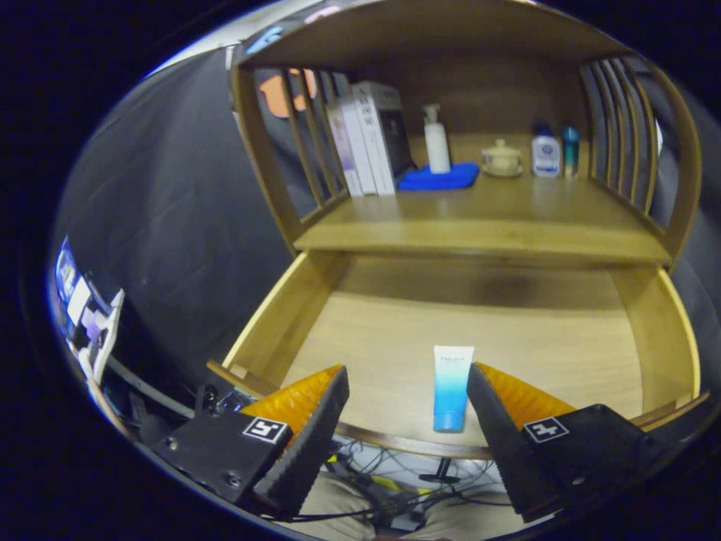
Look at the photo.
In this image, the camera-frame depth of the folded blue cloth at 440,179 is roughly 0.388 meters.
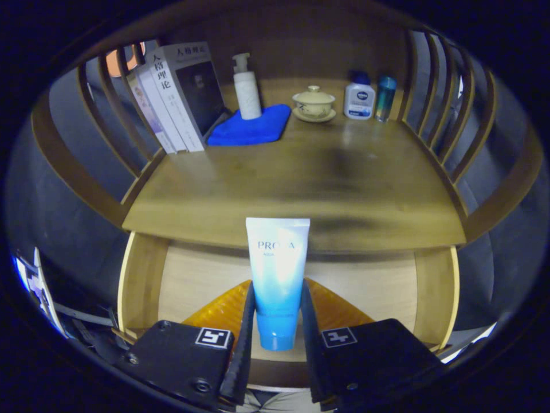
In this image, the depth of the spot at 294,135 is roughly 0.302 meters.
